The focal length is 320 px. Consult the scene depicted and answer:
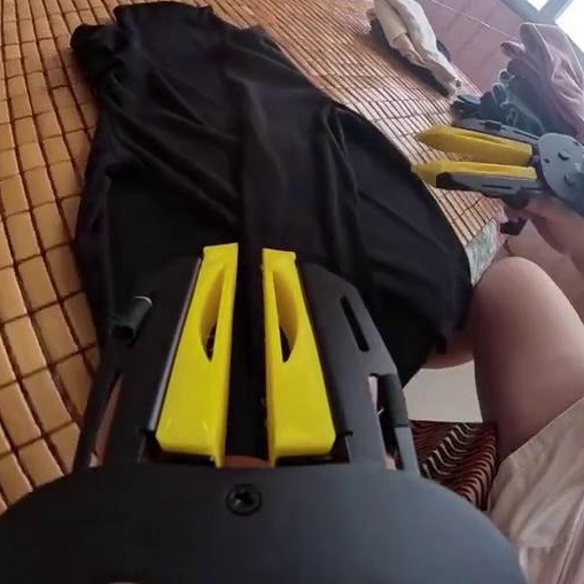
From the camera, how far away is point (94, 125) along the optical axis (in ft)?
0.793

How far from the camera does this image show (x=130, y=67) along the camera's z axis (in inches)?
9.80

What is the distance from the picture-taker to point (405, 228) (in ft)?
1.159

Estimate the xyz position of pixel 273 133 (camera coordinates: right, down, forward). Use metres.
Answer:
(-0.017, -0.163, 0.307)

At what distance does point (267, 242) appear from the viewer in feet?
0.855

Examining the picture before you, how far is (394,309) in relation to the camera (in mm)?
315

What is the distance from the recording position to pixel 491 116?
22.91 inches

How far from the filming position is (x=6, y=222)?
0.581 feet

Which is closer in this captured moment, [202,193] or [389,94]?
[202,193]

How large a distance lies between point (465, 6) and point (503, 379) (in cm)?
169.1

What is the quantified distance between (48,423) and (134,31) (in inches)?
17.38

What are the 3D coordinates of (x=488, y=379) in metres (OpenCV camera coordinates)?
(0.265, 0.123, 0.389)

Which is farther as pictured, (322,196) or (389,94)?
(389,94)

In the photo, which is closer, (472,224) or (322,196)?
(322,196)

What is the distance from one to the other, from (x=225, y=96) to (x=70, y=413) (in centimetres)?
33.0

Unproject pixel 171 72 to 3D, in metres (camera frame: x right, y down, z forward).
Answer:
(-0.133, -0.245, 0.291)

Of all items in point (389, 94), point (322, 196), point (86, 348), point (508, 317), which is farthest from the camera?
point (389, 94)

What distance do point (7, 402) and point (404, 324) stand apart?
339 mm

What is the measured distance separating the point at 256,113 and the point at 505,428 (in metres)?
0.463

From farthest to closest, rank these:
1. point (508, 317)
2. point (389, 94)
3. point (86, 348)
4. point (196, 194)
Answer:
1. point (389, 94)
2. point (508, 317)
3. point (196, 194)
4. point (86, 348)

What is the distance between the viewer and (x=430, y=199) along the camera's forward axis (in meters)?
0.401

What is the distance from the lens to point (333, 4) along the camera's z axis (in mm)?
656

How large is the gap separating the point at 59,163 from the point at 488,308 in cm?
55.4
